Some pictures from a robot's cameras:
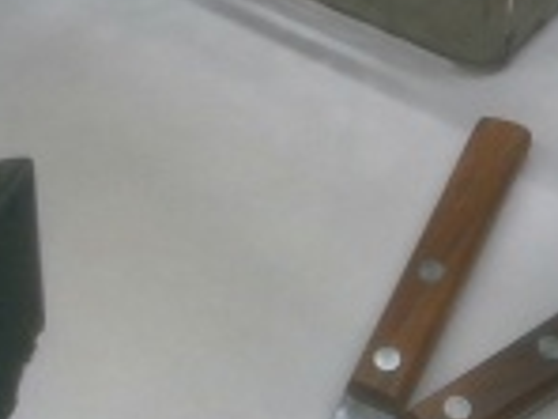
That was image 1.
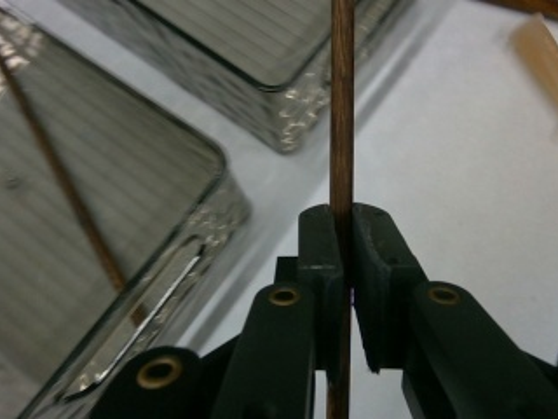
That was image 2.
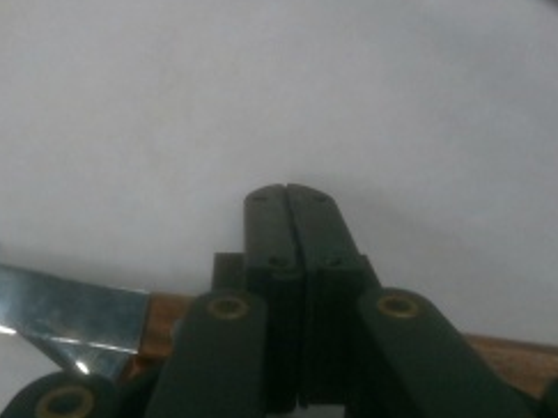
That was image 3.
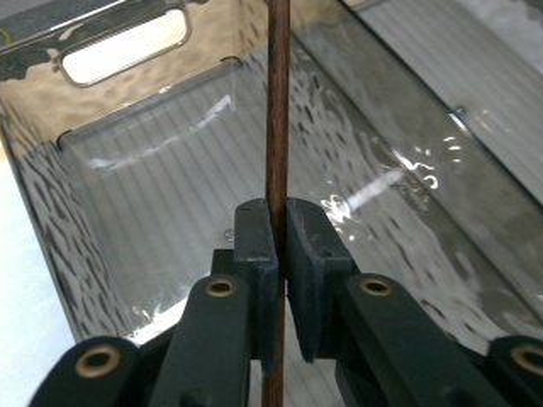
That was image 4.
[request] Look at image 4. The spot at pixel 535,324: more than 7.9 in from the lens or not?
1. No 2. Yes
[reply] 1
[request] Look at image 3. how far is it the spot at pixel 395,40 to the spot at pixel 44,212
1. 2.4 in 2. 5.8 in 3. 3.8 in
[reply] 3
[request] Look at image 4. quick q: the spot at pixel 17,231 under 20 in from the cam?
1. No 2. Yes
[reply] 2
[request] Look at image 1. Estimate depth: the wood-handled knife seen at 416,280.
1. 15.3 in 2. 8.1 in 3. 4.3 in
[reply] 2
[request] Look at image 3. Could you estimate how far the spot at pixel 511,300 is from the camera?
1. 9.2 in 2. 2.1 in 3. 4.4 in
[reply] 3
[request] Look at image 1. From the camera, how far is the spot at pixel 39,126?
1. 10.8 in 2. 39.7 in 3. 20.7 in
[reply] 1
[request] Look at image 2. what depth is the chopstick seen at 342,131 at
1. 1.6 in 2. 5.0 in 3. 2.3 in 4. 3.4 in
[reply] 4
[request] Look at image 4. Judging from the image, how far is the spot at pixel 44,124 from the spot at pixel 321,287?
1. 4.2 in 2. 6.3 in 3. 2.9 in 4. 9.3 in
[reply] 4
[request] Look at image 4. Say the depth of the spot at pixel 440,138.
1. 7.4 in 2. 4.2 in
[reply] 1
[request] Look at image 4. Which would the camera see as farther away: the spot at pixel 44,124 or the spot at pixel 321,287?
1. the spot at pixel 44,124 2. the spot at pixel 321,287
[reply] 1
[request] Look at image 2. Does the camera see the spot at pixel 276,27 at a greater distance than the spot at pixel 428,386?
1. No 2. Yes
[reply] 2
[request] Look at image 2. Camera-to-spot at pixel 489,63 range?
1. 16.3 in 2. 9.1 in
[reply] 2
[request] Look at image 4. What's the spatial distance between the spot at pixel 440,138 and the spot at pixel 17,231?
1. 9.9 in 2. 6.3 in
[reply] 1
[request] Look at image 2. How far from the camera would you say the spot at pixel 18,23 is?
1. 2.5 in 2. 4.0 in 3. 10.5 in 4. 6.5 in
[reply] 3
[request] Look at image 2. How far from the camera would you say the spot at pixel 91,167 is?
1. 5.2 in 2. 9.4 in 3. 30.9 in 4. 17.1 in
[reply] 2
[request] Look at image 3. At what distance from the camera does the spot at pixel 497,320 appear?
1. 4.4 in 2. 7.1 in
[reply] 1
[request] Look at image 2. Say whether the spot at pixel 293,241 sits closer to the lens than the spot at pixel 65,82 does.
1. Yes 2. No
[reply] 1
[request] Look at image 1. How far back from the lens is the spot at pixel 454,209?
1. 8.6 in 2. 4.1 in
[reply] 1
